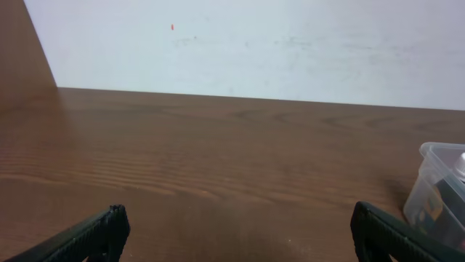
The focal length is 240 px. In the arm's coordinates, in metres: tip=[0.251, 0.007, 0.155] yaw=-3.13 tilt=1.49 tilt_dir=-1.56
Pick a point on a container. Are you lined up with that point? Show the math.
Container: pixel (434, 204)
Going straight down, the gripper lands: below the picture
Gap right in the picture ~ 0.218 m
Gap up in the picture ~ 0.109 m
Picture right, in the arm's axes = (cos(yaw), sin(yaw)) = (cos(-3.13), sin(-3.13)) = (-1.000, -0.012)
Picture up, in the arm's axes = (-sin(yaw), cos(yaw)) = (0.012, -1.000)
Move = gap right * picture right + gap up * picture up = 0.218 * (-1.000, -0.012) + 0.109 * (0.012, -1.000) = (-0.217, -0.112) m
Goal = tip + move = (0.251, 0.007) + (-0.217, -0.112) = (0.034, -0.105) m
Length of the move = sqrt((-0.217)**2 + (-0.112)**2) = 0.244 m
Lined up (within 0.02 m)? 0.244 >= 0.02, so no
